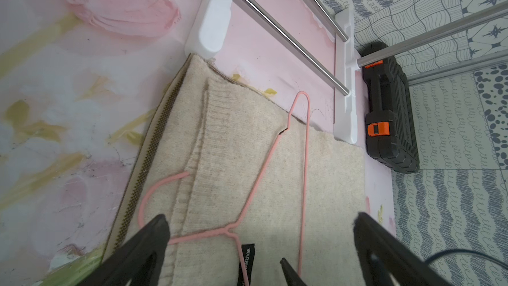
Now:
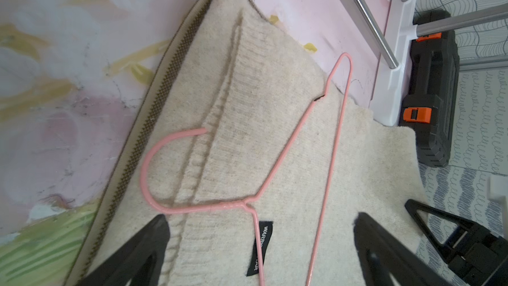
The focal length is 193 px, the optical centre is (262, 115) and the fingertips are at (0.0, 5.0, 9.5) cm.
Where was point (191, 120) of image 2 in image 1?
[175, 167]
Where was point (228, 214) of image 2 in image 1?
[213, 241]
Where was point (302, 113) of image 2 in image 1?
[269, 146]
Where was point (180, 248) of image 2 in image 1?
[174, 275]
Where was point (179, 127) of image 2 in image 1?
[166, 174]
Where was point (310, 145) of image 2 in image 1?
[280, 172]
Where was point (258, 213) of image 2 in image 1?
[240, 237]
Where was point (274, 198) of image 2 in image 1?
[253, 222]
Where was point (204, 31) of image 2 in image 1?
[180, 100]
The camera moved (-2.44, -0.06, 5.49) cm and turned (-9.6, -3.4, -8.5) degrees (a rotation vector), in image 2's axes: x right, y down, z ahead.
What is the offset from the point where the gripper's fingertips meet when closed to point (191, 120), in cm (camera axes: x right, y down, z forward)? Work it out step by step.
Match in image 1: (175, 167)
Lens distortion: small
Corrected for the turn = (175, 167) rotated by (9.6, 3.4, 8.5) degrees = (186, 121)
Disparity in x = 186 - 191 = -5 px, too small to triangulate
Depth ≈ 15.1 cm
Right of the camera = (x - centre x) * depth / focal length = (191 - 262) * 15.1 / 193 = -5.6 cm
Down from the camera = (y - centre y) * depth / focal length = (120 - 115) * 15.1 / 193 = 0.4 cm
Offset = (right, down, depth) - fingertips = (-5.6, 0.4, 15.1) - (0.0, 5.0, 9.5) = (-5.6, -4.6, 5.6) cm
Would closing now pinch that exact spot? no
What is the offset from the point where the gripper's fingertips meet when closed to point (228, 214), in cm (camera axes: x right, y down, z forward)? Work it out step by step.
Match in image 1: (213, 241)
Lens distortion: small, but non-square pixels can throw off triangulation
Depth ≈ 17.1 cm
Right of the camera ≈ -3.0 cm
Down from the camera ≈ 8.2 cm
Offset = (right, down, depth) - fingertips = (-3.0, 8.2, 17.1) - (0.0, 5.0, 9.5) = (-3.0, 3.2, 7.6) cm
Would closing now pinch that exact spot? no
